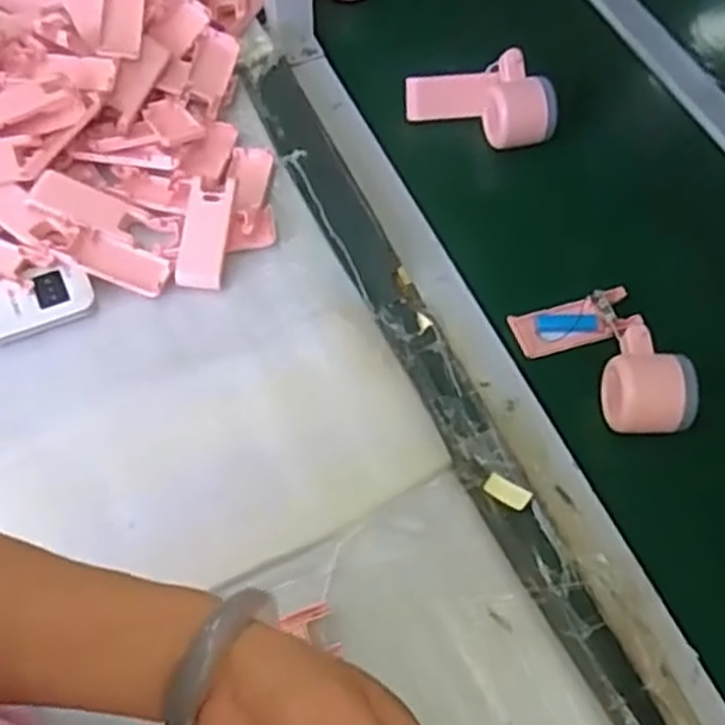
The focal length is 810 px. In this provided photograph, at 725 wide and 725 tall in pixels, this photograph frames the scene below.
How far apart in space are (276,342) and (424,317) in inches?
4.87

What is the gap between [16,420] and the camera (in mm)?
603

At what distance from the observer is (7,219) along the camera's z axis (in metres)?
0.688

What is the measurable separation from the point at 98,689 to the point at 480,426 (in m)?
0.359

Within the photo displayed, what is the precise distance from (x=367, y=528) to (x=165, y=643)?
24.8 cm

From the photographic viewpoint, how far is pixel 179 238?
68.9 centimetres

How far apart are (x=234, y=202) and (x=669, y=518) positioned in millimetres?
488

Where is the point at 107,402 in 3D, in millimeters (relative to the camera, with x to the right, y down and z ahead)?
(-197, 31, 616)

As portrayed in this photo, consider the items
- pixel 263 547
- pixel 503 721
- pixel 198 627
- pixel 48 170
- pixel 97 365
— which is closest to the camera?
pixel 198 627

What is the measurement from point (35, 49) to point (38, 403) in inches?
13.69

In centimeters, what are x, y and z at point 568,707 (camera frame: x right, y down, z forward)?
(13.3, 22.3, 51.4)

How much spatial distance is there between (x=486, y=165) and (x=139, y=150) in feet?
1.151

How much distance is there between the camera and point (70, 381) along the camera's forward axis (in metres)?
0.622

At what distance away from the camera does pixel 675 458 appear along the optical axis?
2.484 ft

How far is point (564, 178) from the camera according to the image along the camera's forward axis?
833mm

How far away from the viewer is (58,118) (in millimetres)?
714

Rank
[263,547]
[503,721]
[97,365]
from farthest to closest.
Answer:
1. [97,365]
2. [263,547]
3. [503,721]

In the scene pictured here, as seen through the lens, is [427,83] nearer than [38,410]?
No

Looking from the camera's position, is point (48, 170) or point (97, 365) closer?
point (97, 365)

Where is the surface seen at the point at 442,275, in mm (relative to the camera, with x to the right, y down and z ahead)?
(68, -74, 689)

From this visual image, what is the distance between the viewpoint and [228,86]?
77.1cm

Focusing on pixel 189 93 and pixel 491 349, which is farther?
pixel 189 93

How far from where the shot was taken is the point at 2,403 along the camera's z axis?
0.609 metres
